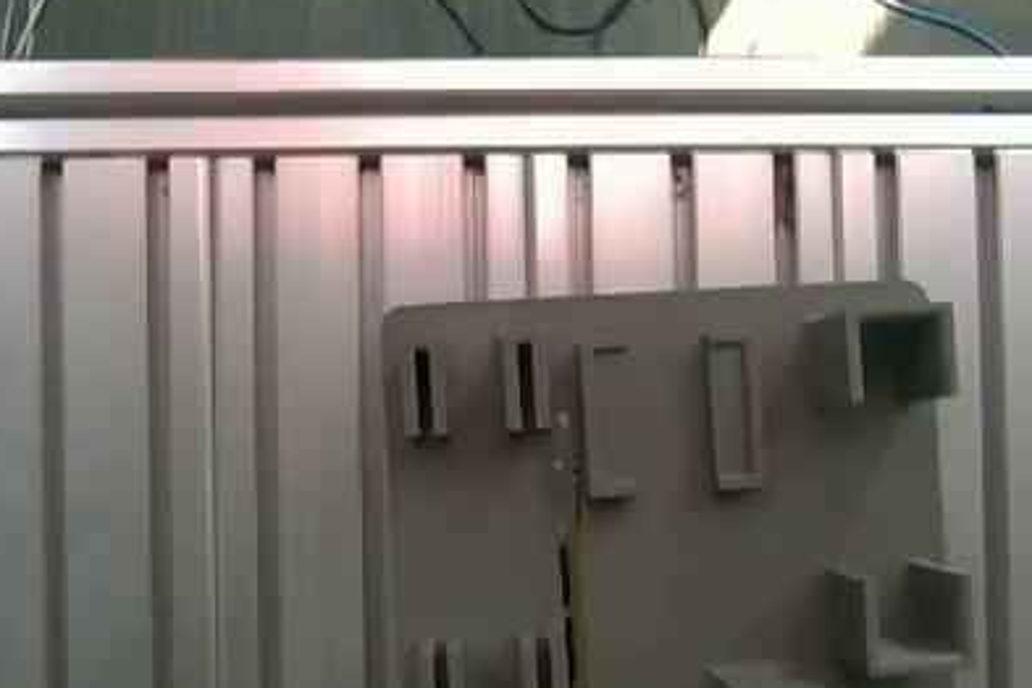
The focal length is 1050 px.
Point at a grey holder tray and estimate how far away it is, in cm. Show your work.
Location: (778, 613)
Edge pixels: (395, 600), (959, 572)
Span in pixels = √((959 - 395)² + (600 - 572)²) = 565 px
True span ≈ 20.0 cm
Distance from the camera = focal length · true span / span in pixels = 1050 · 20.0 / 565 = 37.2 cm
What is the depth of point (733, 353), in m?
0.383
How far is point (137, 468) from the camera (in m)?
0.388
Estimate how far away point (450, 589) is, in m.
0.385
